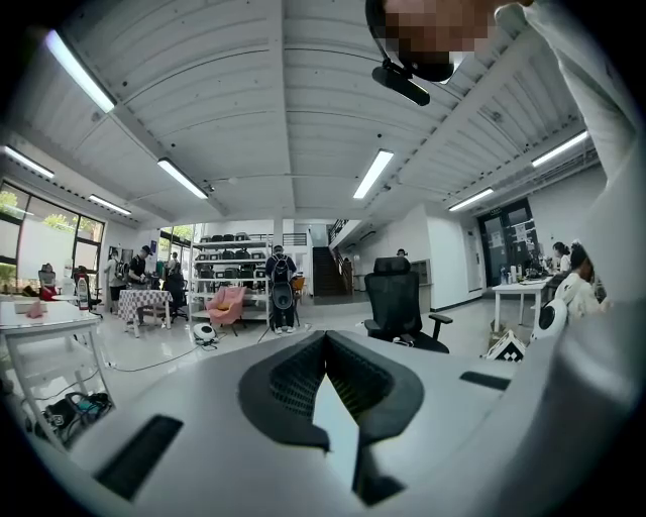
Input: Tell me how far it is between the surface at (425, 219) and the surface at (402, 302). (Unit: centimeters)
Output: 313.2
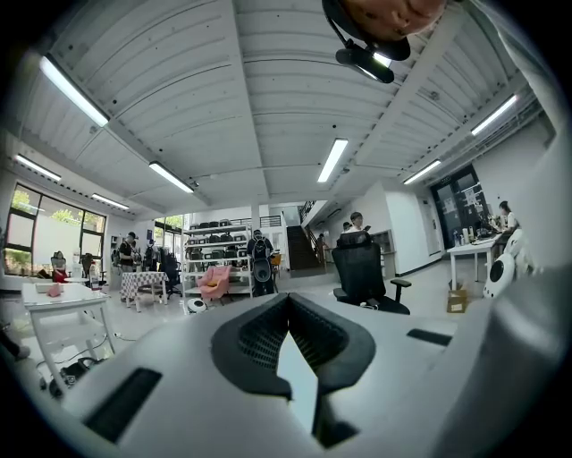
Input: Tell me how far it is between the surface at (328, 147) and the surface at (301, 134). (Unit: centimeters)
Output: 62.0
